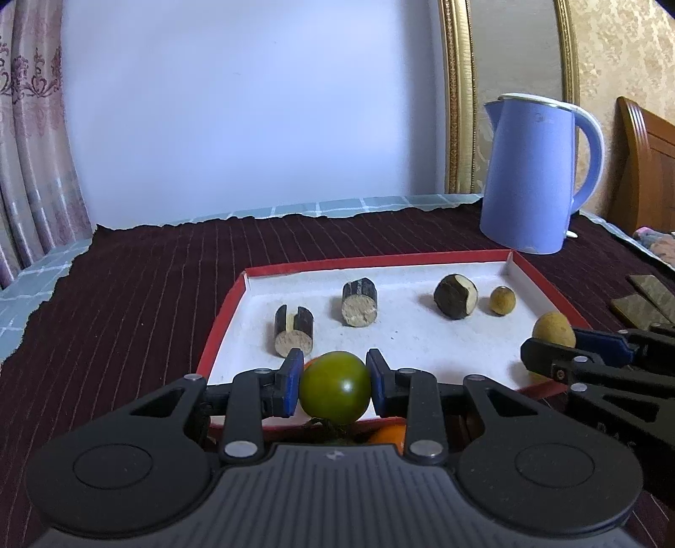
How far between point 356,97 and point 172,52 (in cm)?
55.5

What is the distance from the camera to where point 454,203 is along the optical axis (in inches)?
23.88

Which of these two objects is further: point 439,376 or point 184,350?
point 184,350

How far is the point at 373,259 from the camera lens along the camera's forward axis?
1.084 feet

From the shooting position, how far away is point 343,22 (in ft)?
2.009

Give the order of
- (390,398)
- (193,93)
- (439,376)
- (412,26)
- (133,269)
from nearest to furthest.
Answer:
(390,398)
(439,376)
(133,269)
(412,26)
(193,93)

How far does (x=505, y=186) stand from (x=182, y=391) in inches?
18.23

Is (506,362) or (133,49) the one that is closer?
(506,362)

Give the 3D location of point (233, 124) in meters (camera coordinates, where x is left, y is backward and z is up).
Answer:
(0.276, -0.763, 0.432)

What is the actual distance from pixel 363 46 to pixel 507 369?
2.623 ft

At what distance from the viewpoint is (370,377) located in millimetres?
125

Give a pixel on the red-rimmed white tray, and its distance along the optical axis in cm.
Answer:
(422, 257), 33.1 cm

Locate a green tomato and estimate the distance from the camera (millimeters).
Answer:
(336, 387), 118 millimeters

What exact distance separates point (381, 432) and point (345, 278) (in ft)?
0.635

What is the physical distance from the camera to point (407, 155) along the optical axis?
0.798 m

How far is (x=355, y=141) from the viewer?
2.578 feet

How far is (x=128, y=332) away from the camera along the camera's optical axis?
295 mm

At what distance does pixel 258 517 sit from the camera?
4.1cm

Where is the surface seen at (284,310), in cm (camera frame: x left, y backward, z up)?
(4.1, -26.3, -2.5)
